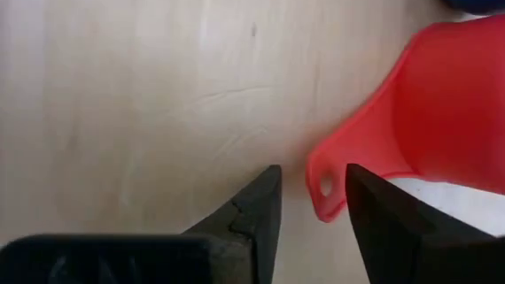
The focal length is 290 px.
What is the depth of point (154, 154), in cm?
9.4
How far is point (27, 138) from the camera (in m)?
0.08
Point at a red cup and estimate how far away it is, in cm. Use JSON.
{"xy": [459, 124], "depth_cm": 11.1}
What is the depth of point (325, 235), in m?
0.13
